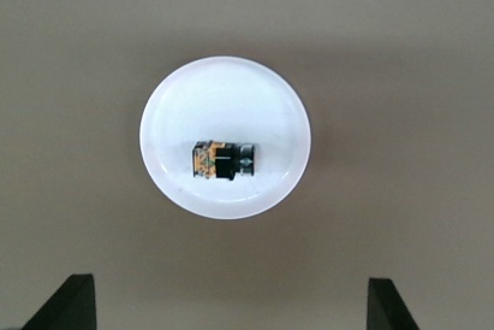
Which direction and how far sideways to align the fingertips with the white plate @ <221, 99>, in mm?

34 to the left

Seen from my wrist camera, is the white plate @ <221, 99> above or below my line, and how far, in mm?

42 up

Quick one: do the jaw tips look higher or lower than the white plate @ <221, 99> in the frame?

lower

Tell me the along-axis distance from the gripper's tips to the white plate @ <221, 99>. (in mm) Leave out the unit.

349

